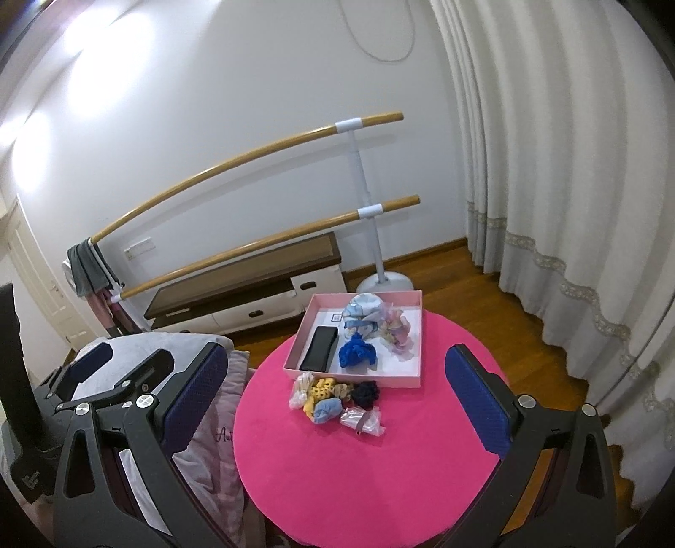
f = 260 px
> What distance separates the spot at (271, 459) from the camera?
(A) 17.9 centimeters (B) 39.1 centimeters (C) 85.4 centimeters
(B)
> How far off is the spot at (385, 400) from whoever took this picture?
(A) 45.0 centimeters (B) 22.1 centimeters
(A)
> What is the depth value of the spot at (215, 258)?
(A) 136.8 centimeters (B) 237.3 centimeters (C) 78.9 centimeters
(A)
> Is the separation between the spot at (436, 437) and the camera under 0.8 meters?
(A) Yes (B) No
(A)
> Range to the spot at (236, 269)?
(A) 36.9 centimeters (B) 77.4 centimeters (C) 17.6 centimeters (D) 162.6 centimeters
(D)
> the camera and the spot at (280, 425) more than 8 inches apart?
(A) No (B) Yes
(B)
